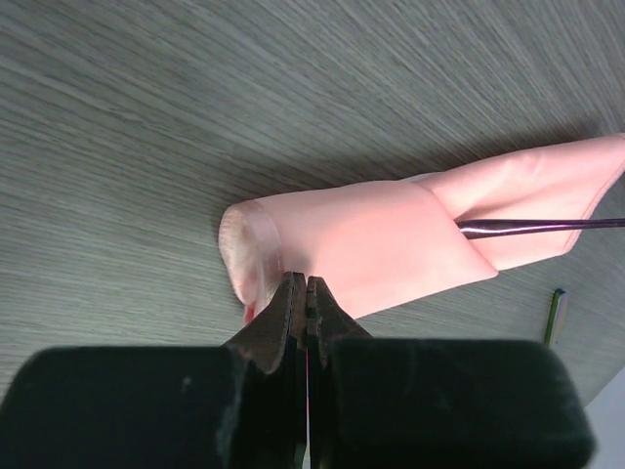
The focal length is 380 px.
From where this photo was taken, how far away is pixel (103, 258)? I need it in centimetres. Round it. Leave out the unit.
14

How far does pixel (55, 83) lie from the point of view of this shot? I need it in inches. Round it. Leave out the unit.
4

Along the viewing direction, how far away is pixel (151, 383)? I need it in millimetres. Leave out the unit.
32

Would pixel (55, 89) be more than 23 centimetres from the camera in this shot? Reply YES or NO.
NO

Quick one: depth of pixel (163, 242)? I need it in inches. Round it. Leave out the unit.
6

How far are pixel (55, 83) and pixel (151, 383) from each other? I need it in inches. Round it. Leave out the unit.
5

